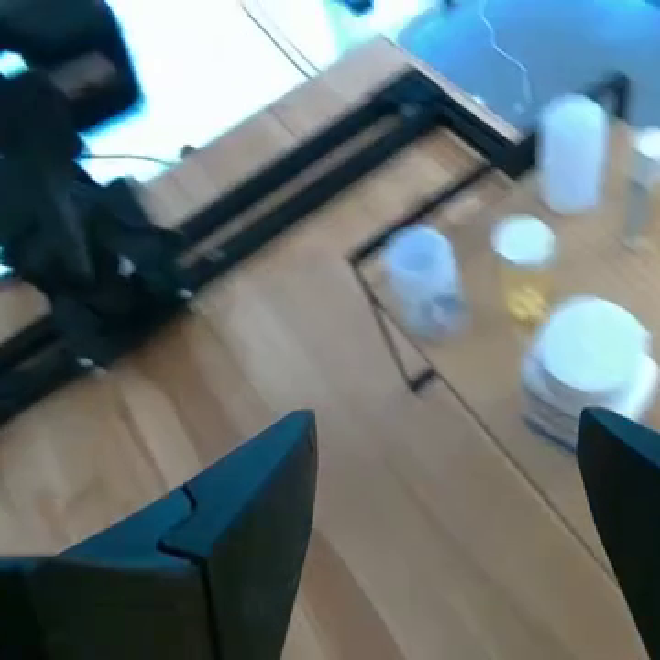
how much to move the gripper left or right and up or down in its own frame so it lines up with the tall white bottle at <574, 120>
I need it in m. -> 0.079 m right, 0.050 m up
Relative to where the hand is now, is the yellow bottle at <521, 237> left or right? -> right
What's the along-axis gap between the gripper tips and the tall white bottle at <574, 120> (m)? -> about 0.232 m
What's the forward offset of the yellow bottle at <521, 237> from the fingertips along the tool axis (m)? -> about 0.179 m
